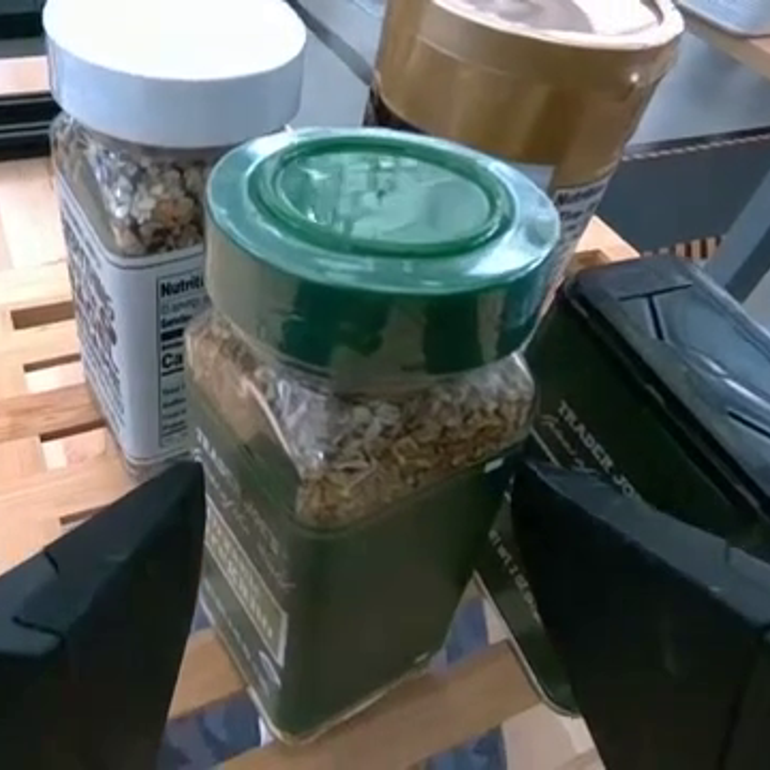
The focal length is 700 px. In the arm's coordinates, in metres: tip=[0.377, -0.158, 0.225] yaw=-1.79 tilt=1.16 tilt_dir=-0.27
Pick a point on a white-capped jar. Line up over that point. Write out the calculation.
White-capped jar: pixel (157, 214)
Where the gripper would land: (360, 499)
Offset right in the image: about -0.037 m
Offset up in the image: about 0.041 m
Image right, in the arm's axes = (cos(yaw), sin(yaw)) = (cos(-1.79), sin(-1.79)) = (-0.217, -0.976)
Image up, in the arm's axes = (-sin(yaw), cos(yaw)) = (0.976, -0.217)
Move = offset right * image right + offset up * image up = -0.037 * (-0.217, -0.976) + 0.041 * (0.976, -0.217) = (0.048, 0.027) m
Goal = tip + move = (0.377, -0.158) + (0.048, 0.027) = (0.425, -0.131) m
Length of the move = sqrt(0.048^2 + 0.027^2) = 0.055 m
Already lined up (within 0.02 m)? 0.055 >= 0.02, so no
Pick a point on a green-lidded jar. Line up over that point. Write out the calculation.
Green-lidded jar: pixel (360, 428)
Where the gripper would land: (360, 499)
Offset right in the image: about -0.004 m
Offset up in the image: about -0.008 m (as if seen from straight overhead; perspective puts the point's pixel above the landing spot)
Image right, in the arm's axes = (cos(yaw), sin(yaw)) = (cos(-1.79), sin(-1.79)) = (-0.217, -0.976)
Image up, in the arm's axes = (-sin(yaw), cos(yaw)) = (0.976, -0.217)
Move = offset right * image right + offset up * image up = -0.004 * (-0.217, -0.976) + (-0.008) * (0.976, -0.217) = (-0.007, 0.006) m
Goal = tip + move = (0.377, -0.158) + (-0.007, 0.006) = (0.370, -0.152) m
Length of the move = sqrt((-0.007)^2 + 0.006^2) = 0.009 m
Already lined up (within 0.02 m)? 0.009 < 0.02, so yes
